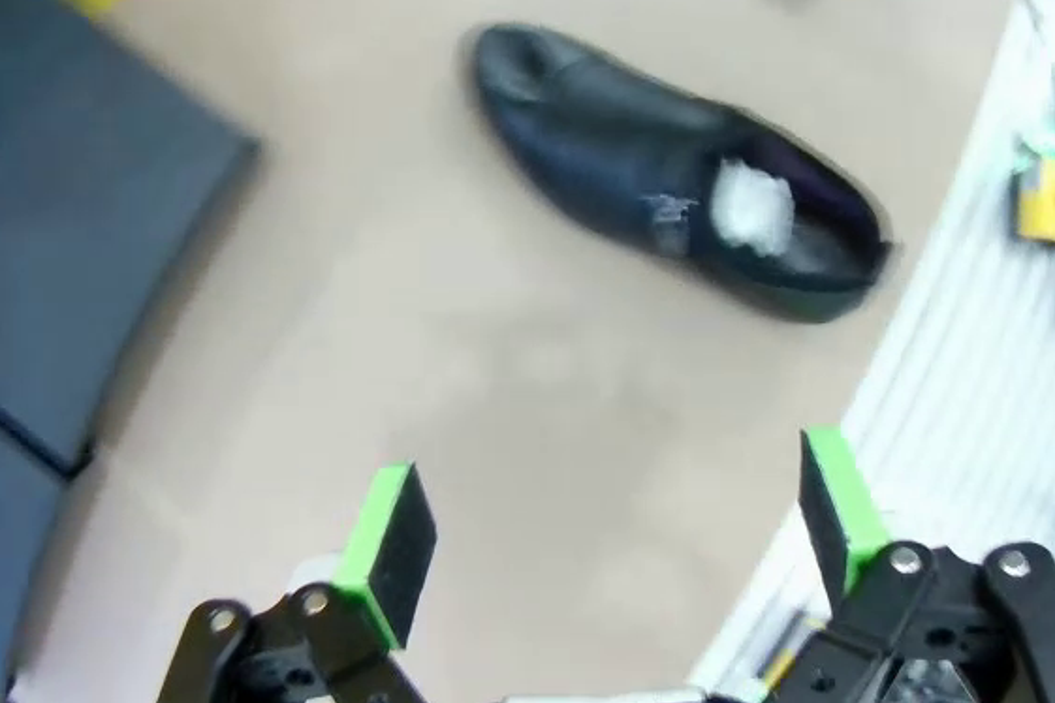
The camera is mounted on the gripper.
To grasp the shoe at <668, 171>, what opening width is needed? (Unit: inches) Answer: 3.4 in
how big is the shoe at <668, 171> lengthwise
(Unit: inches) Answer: 10.0 in
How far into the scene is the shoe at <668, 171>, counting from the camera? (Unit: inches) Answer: 13.7 in
